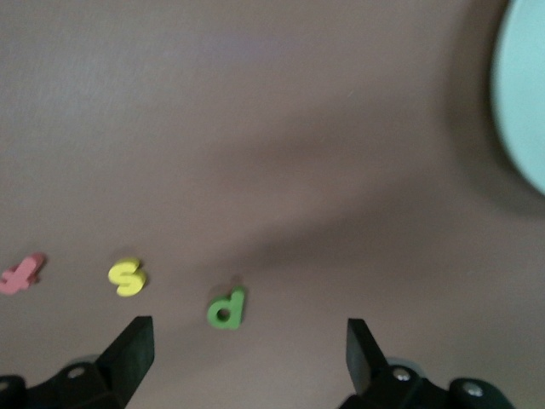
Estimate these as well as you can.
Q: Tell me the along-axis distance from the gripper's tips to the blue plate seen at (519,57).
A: Roughly 2.1 inches
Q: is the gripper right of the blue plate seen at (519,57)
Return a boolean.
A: False
